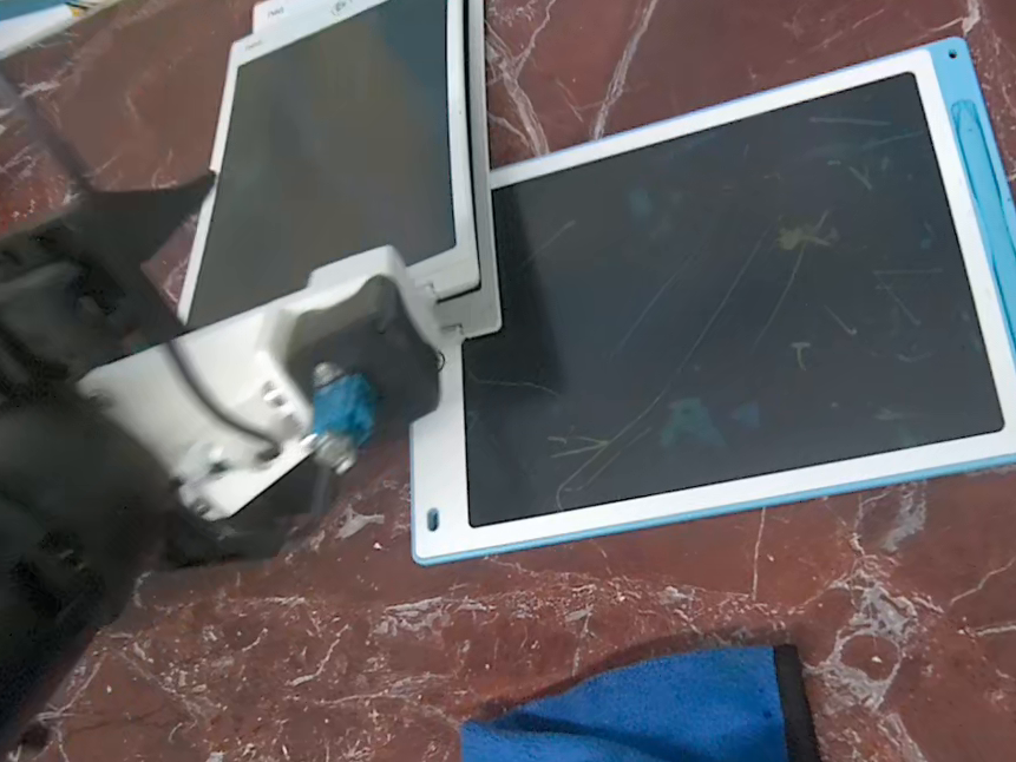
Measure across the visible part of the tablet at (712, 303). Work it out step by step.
Real span ≈ 18.8 cm
Edges: (680, 118), (748, 507)
Span in pixels = sqrt((748 - 680)^2 + (507 - 118)^2) = 395 px
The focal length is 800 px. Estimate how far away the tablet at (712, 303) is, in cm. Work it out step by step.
Depth = focal length * real span / span in pixels = 800 * 18.8 / 395 = 38.1 cm
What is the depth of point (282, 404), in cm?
23.7
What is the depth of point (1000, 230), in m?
0.341
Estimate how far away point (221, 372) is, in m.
0.242
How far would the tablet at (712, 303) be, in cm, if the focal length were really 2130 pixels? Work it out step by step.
Depth = focal length * real span / span in pixels = 2130 * 18.8 / 395 = 101.4 cm
